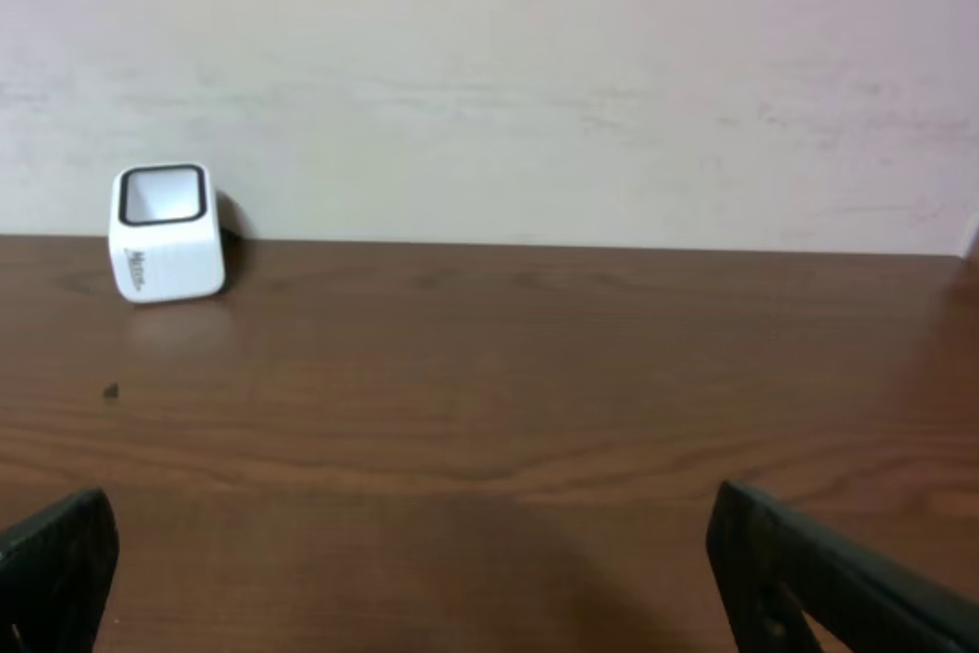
Moving straight along its axis, the tool tip reaches the level of the scanner after 15 in.
The off-center distance of the scanner from the gripper centerline is 8 in to the left.
